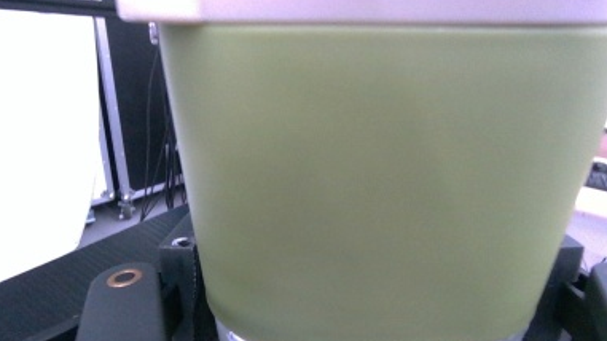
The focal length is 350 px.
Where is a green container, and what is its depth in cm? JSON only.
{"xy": [389, 144], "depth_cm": 4.9}
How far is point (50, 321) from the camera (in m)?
0.18
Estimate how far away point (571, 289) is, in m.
0.07
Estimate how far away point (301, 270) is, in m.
0.06
